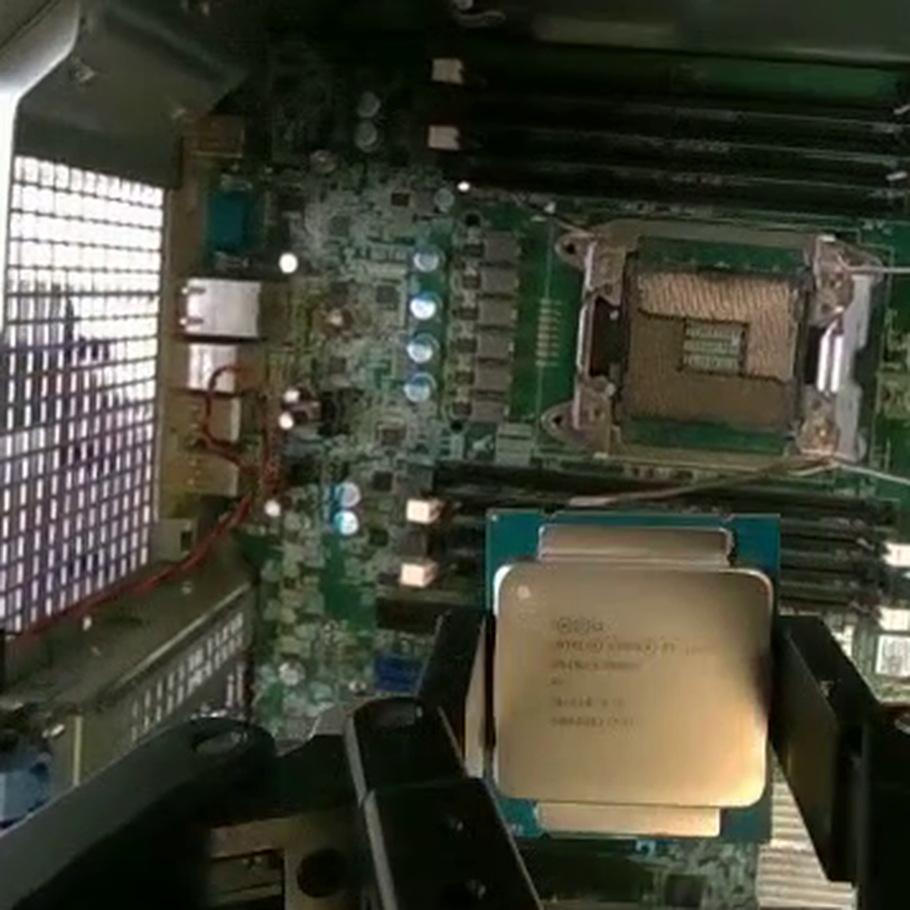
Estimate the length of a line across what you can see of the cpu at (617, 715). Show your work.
True size ≈ 4.4 cm
Edge pixels: (614, 832), (624, 514)
Size in pixels = sqrt((624 - 614)^2 + (832 - 514)^2) = 318 px
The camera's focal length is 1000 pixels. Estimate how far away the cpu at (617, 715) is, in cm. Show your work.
Distance from the camera = focal length * true size / size in pixels = 1000 * 4.4 / 318 = 13.8 cm
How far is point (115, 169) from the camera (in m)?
0.262
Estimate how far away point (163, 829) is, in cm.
8.6
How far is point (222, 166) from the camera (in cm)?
32.3
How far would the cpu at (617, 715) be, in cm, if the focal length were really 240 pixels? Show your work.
Distance from the camera = focal length * true size / size in pixels = 240 * 4.4 / 318 = 3.3 cm
